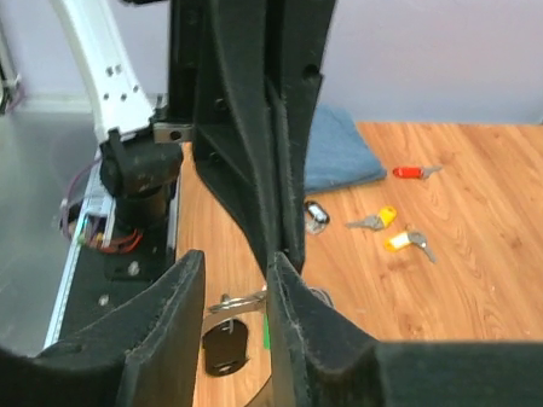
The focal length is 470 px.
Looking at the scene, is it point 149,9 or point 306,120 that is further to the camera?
point 149,9

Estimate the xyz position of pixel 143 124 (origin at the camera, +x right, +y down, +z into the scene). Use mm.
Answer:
(-140, -86, 511)

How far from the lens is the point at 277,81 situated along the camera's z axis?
0.615ft

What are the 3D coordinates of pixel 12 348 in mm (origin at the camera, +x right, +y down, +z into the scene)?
(-268, 151, 476)

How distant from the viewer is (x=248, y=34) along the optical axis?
7.00 inches

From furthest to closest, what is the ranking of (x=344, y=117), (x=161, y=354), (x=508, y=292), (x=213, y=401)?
(x=344, y=117) → (x=508, y=292) → (x=213, y=401) → (x=161, y=354)

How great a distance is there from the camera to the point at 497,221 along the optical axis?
2.256 ft

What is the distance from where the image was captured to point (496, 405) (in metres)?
0.032

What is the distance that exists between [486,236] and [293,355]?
2.153 feet

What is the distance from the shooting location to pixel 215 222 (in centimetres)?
63.4

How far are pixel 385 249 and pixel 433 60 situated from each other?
1.321 ft

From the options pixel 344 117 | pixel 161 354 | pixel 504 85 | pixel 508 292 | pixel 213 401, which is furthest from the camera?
pixel 504 85

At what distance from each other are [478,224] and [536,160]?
0.735 ft

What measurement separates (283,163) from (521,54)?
0.836 meters

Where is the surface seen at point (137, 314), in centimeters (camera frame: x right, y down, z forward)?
(-2.6, 2.2, 9.2)

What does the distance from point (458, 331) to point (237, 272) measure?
0.873 feet

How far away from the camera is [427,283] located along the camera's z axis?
594 millimetres

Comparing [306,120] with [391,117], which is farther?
[391,117]

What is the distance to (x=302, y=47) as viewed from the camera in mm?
185

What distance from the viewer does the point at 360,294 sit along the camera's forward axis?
0.572m

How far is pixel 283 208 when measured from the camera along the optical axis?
0.186m

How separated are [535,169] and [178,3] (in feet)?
2.514

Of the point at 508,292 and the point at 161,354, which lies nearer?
the point at 161,354
